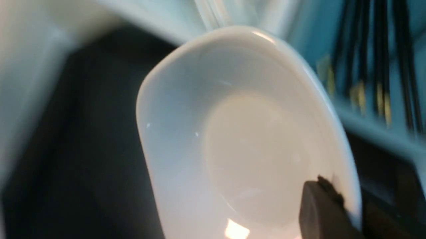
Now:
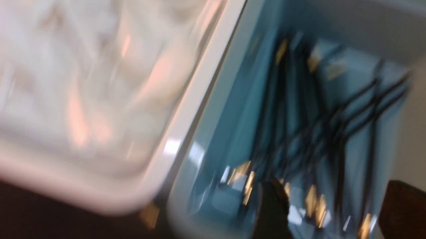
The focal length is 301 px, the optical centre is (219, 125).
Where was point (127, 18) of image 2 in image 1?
out of view
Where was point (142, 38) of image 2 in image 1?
out of view
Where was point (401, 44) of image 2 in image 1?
out of view
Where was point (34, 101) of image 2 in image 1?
out of view
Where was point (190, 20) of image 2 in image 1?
out of view
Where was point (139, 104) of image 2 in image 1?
out of view
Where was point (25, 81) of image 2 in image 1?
out of view
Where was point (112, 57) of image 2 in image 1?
out of view
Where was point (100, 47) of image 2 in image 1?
out of view
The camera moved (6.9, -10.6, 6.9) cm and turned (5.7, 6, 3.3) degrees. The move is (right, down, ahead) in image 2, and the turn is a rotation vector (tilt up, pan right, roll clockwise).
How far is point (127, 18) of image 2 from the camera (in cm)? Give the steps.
In image 1: out of view, so can't triangulate
Depth by eye ~ 30.9 cm
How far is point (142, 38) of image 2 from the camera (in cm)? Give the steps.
In image 1: out of view, so can't triangulate
Depth by eye ~ 30.1 cm
